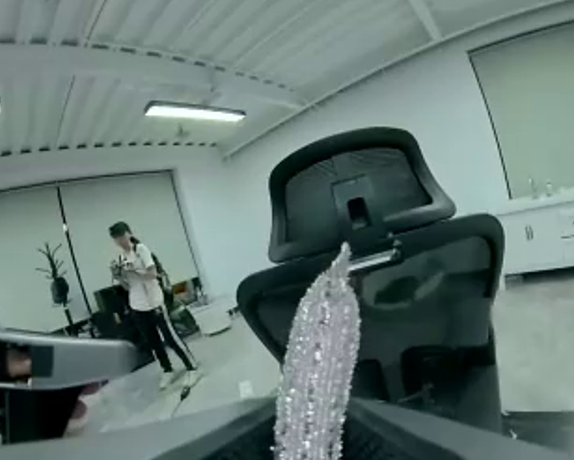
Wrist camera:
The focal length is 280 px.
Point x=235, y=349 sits 288.6 cm from the camera.
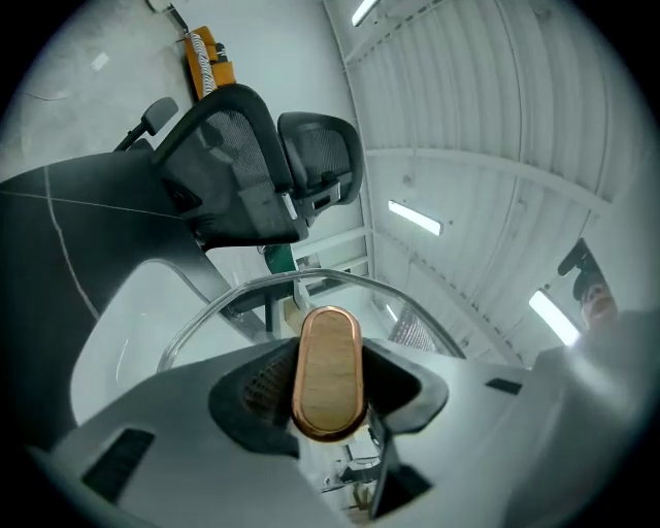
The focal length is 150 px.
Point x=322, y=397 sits 6.9 cm from the camera.
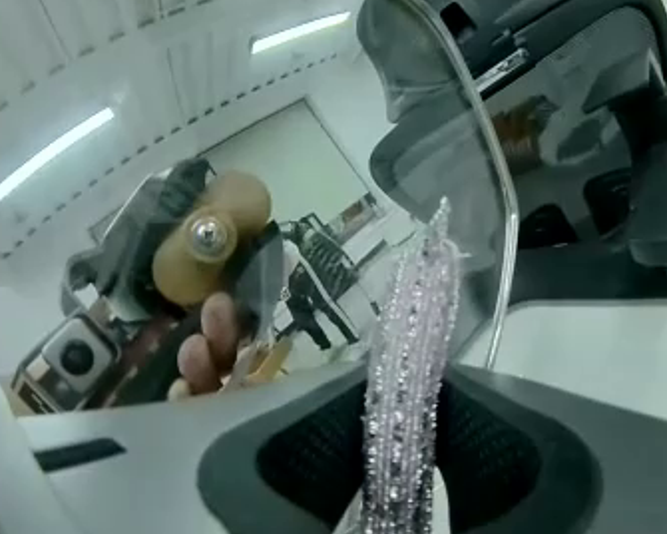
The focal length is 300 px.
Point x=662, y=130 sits 10.5 cm from the camera.
